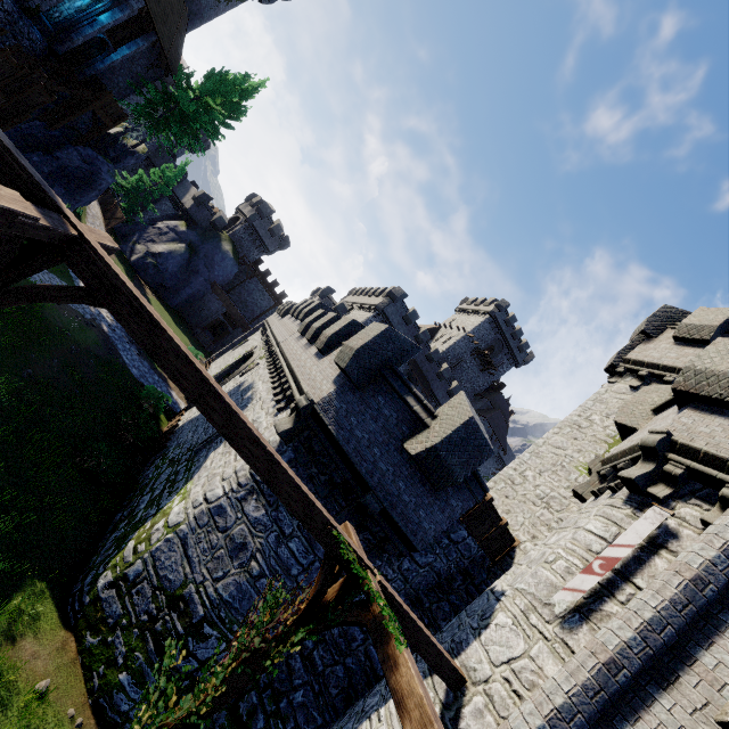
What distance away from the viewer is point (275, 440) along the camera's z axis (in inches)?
436

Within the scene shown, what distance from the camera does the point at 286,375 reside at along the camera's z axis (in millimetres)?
15117

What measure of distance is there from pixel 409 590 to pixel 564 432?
887cm

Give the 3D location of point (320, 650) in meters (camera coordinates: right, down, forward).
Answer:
(-1.26, 8.22, 10.46)

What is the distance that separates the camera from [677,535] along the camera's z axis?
23.0 feet

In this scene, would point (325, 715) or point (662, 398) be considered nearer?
point (325, 715)

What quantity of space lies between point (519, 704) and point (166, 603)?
8.42 m

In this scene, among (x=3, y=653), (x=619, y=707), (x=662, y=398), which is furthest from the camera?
(x=662, y=398)

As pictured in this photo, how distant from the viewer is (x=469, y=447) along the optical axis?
9.12m

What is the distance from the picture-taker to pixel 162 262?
4097 centimetres

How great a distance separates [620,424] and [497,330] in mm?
47451

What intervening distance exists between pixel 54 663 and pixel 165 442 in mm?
10763

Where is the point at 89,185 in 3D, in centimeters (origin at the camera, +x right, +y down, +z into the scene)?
(-1957, -1277, 2594)

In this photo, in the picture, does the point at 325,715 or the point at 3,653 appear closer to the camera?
the point at 3,653

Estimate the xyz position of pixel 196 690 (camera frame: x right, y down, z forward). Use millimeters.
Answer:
(-2472, 4802, 5363)

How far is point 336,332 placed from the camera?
14078 mm

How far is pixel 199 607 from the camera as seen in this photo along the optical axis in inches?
365

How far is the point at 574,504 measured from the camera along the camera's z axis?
12.3 m

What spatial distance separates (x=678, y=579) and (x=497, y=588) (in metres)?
4.29

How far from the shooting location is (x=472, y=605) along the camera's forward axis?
9.60 meters

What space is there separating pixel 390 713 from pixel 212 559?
17.9 ft

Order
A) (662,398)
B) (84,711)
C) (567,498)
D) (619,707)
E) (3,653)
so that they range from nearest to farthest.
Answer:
(619,707), (3,653), (84,711), (662,398), (567,498)

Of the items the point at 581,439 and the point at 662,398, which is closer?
the point at 662,398
